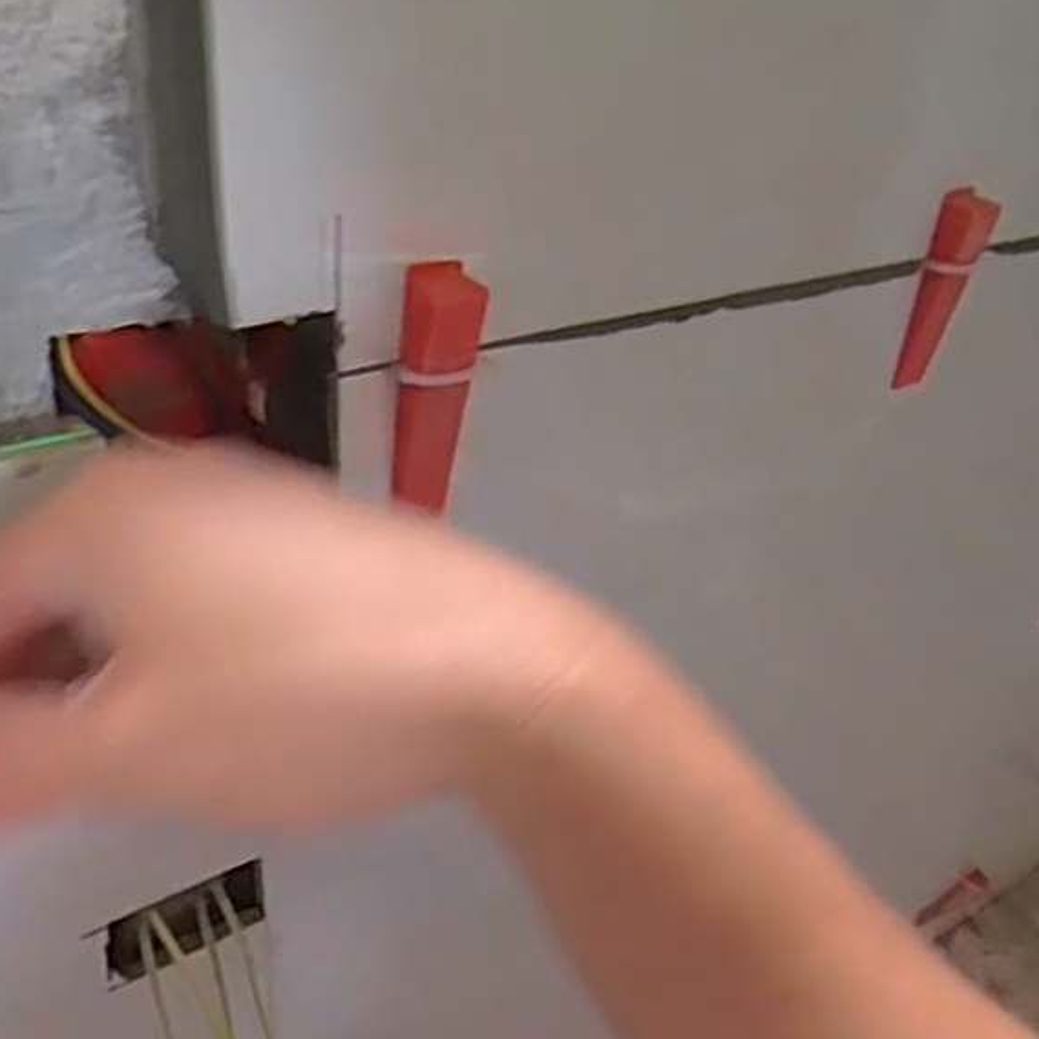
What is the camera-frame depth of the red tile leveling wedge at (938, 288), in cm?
47.1
